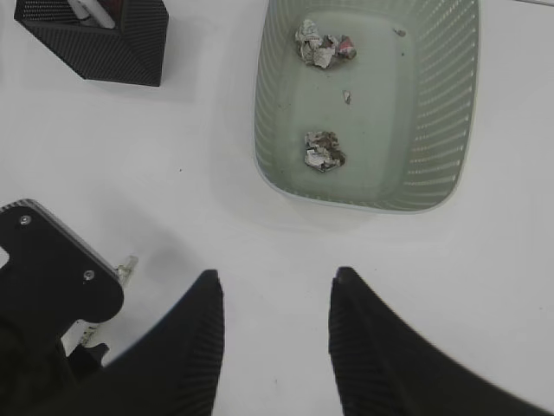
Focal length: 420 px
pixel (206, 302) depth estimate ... 9.4 centimetres
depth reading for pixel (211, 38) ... 40.3 centimetres
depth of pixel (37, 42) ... 39.8 centimetres
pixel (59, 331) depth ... 21.0 centimetres
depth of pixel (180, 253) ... 37.7 centimetres
